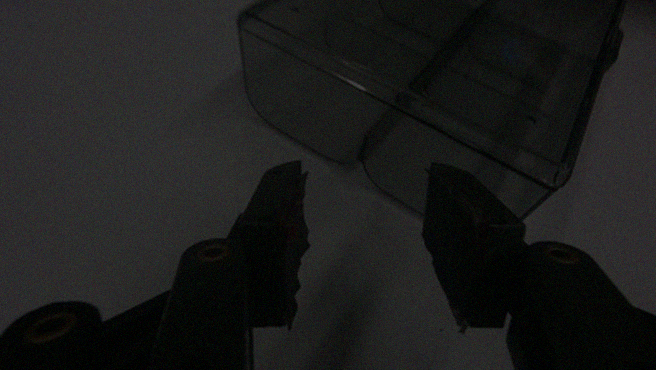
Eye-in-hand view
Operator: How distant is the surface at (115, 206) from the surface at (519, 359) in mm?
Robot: 136 millimetres.
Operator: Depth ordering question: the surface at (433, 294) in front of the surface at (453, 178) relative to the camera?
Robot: No.
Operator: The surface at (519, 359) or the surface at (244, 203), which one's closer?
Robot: The surface at (519, 359).
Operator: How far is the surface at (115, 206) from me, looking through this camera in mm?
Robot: 137 millimetres.
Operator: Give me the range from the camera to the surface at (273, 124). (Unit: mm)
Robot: 165 millimetres.
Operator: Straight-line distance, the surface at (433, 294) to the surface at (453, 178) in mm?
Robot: 58 millimetres.
